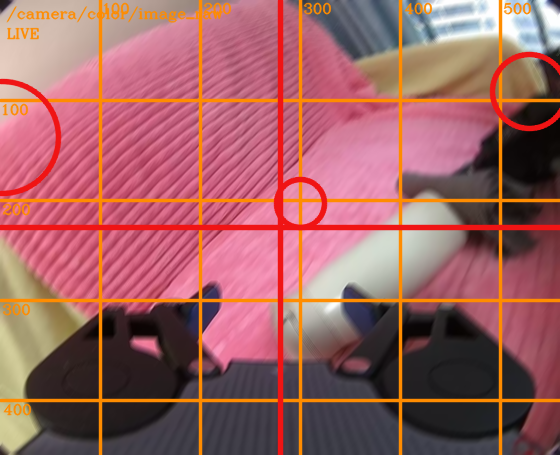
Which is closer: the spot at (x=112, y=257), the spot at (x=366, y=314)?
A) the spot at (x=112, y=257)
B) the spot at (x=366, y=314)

B

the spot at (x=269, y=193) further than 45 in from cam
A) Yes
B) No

B

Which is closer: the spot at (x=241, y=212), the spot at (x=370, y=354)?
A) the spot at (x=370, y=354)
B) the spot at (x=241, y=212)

A

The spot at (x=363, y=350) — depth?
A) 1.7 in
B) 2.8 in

B

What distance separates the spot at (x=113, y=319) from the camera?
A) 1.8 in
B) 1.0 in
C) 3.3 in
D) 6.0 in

C

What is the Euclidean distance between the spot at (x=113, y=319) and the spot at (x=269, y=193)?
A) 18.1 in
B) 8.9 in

A

